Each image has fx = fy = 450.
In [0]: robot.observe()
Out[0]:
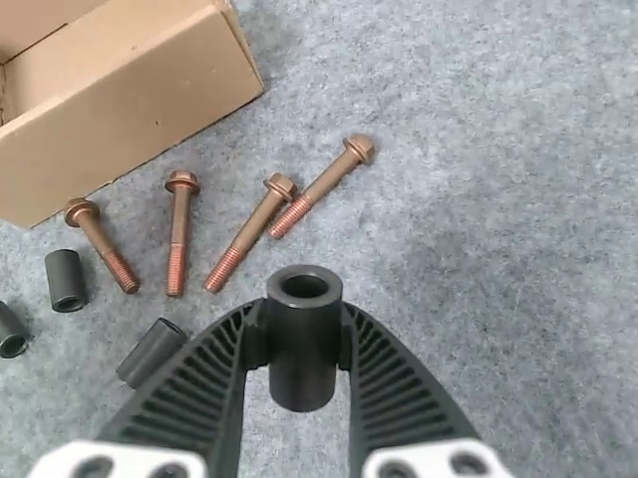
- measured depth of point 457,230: 23 cm
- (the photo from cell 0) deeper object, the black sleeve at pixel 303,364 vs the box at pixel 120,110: The box
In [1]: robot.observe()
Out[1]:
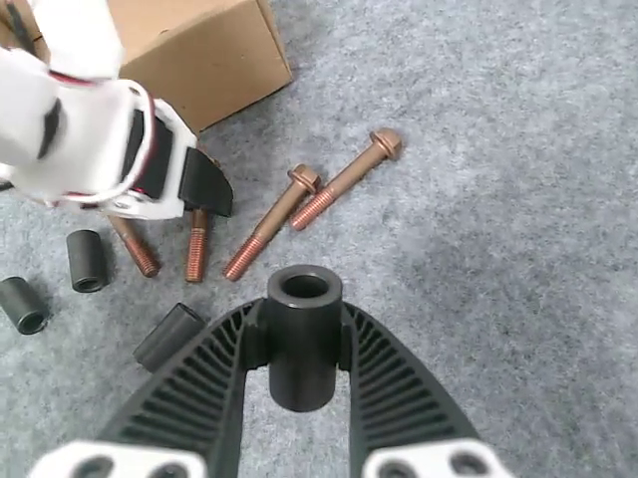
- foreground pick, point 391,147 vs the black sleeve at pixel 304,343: The black sleeve at pixel 304,343
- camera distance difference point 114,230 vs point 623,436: 10 cm
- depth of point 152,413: 8 cm
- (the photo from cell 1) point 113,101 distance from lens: 17 cm
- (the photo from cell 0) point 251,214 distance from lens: 25 cm
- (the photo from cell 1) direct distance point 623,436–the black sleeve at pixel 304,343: 16 cm
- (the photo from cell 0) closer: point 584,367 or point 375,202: Point 584,367
